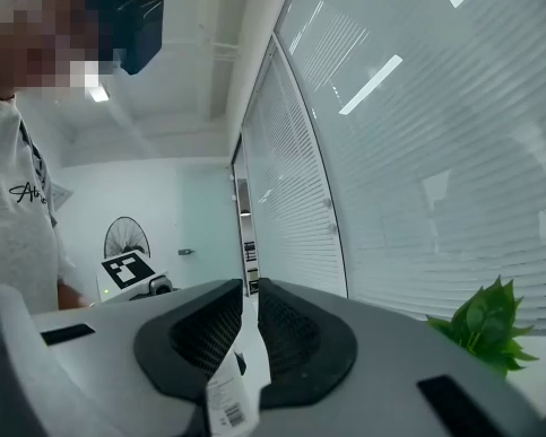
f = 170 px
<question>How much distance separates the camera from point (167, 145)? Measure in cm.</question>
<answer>223.6 centimetres.</answer>
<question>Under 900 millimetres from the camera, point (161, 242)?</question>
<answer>No.</answer>
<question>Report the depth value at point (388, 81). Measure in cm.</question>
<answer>32.4 centimetres.</answer>
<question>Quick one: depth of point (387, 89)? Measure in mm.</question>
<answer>336 millimetres.</answer>
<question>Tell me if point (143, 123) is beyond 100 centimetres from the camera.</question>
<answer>Yes.</answer>
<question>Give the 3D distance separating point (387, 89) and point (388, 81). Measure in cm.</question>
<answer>2.2 centimetres.</answer>
